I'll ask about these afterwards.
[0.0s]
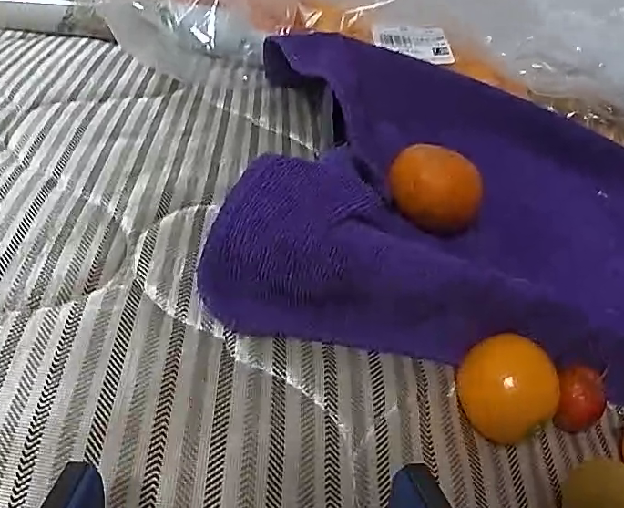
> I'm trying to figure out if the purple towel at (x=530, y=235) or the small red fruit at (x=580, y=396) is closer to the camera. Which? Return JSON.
{"result": "small red fruit"}
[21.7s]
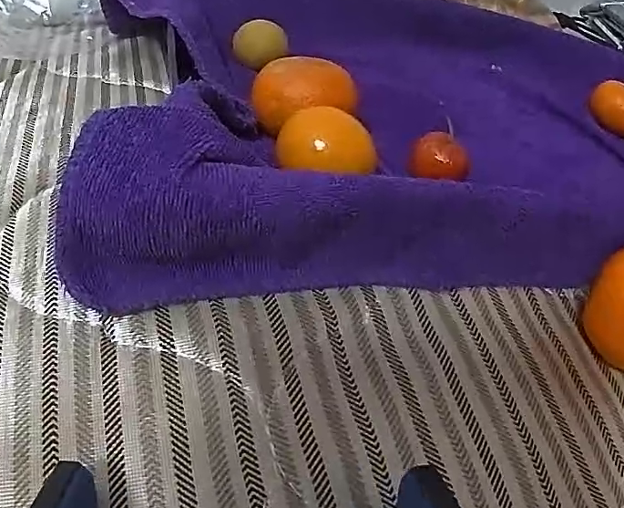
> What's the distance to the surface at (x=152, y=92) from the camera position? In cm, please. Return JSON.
{"result_cm": 24.3}
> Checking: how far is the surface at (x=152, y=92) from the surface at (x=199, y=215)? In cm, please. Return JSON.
{"result_cm": 13.2}
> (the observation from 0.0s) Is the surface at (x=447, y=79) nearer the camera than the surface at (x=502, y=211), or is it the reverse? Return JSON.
{"result": "surface at (x=502, y=211)"}
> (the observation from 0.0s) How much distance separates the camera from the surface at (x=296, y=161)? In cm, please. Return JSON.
{"result_cm": 17.0}
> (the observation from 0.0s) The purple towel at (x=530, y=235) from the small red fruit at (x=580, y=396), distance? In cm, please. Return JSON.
{"result_cm": 11.0}
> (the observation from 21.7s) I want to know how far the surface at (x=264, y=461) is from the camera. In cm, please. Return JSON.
{"result_cm": 12.6}
